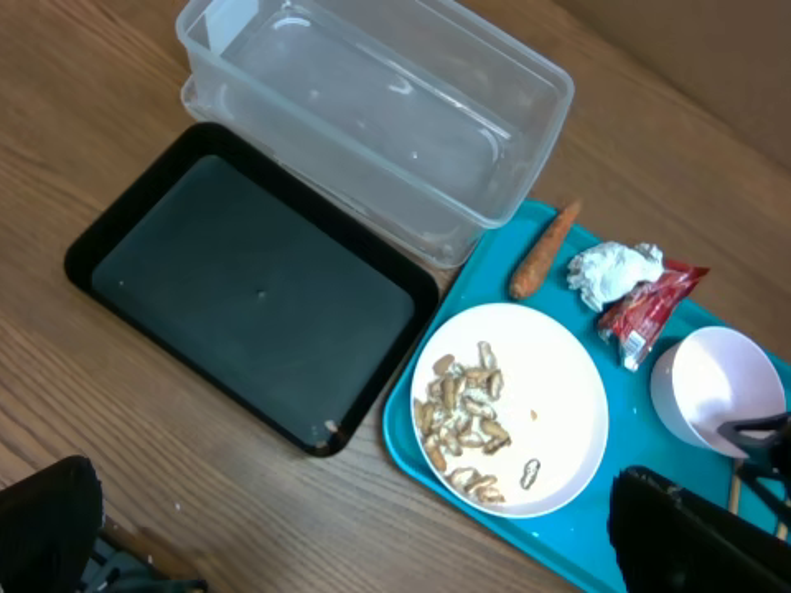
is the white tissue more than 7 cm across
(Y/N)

N

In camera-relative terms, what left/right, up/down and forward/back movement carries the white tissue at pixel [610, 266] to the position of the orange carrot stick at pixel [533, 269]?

7.6 cm to the left; 0.3 cm down; 0.4 cm back

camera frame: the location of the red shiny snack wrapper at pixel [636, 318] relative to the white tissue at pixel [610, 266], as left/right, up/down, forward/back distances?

2.7 cm to the right; 5.1 cm down; 0.3 cm forward

